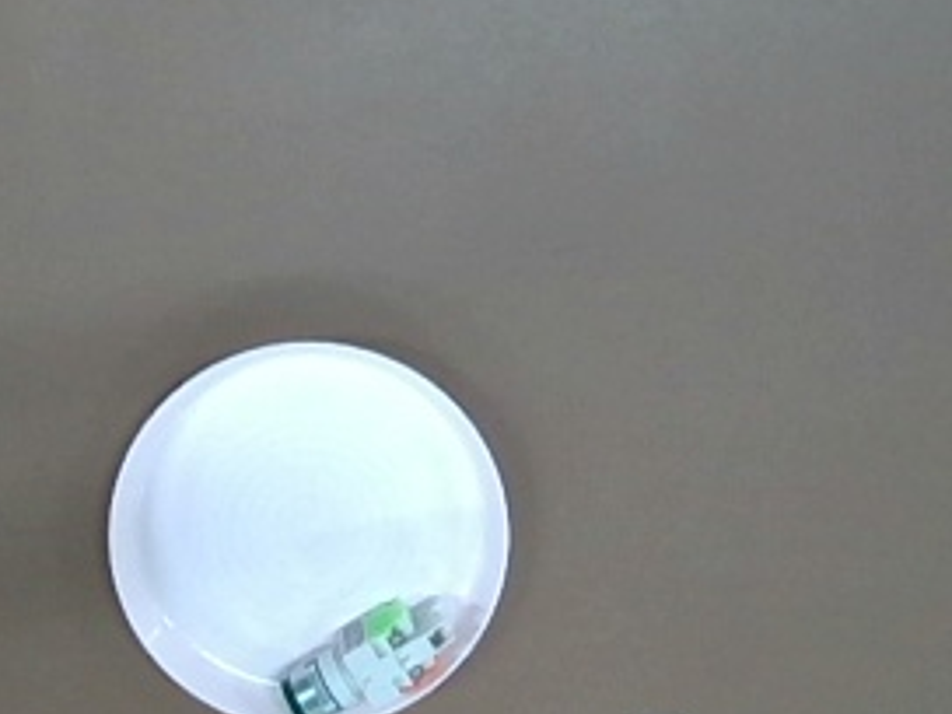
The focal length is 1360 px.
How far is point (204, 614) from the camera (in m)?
0.639
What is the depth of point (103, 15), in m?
0.616
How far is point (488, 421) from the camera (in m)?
0.636
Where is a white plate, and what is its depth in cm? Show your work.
Position in the image: (302, 488)
Endpoints: (124, 601), (486, 451)
Size in the image = √((486 - 124)² + (601 - 451)²) = 392 px
True size ≈ 18.2 cm
Distance from the camera = focal length · true size / size in the image = 1360 · 18.2 / 392 = 63.1 cm
